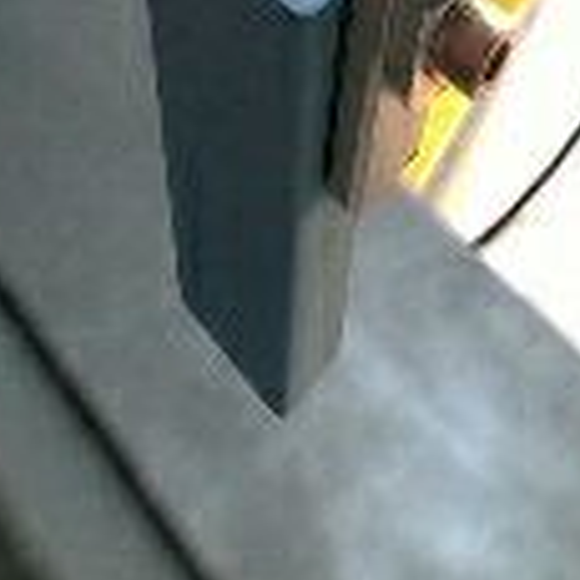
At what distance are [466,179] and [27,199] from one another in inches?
11.38

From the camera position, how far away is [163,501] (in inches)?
12.86

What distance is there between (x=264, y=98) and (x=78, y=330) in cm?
25.9

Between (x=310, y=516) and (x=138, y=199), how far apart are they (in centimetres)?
15.6

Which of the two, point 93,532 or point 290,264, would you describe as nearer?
point 290,264

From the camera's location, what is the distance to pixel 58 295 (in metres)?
0.37

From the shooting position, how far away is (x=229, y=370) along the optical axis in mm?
363

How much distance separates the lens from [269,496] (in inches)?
13.18

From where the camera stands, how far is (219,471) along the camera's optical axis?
0.34 m

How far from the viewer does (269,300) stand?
0.509ft

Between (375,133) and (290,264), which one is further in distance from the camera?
(290,264)

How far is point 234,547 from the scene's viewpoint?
12.67 inches

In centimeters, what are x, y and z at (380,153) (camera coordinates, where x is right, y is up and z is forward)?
(1.4, 1.6, 12.4)

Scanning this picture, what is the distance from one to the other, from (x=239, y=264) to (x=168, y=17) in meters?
0.04

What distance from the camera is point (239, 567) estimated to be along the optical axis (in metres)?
0.32

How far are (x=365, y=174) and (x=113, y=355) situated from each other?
25.3 cm

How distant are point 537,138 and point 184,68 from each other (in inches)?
16.65

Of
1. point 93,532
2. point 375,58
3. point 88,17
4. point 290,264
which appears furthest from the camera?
point 88,17

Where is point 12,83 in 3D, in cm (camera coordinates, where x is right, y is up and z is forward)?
(-16.0, 8.9, 44.0)

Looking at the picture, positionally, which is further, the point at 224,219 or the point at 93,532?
the point at 93,532

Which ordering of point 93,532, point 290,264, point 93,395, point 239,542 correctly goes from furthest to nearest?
point 93,395
point 239,542
point 93,532
point 290,264

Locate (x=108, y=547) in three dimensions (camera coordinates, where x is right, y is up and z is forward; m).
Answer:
(-0.069, -0.073, 0.299)

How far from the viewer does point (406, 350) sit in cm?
38.2
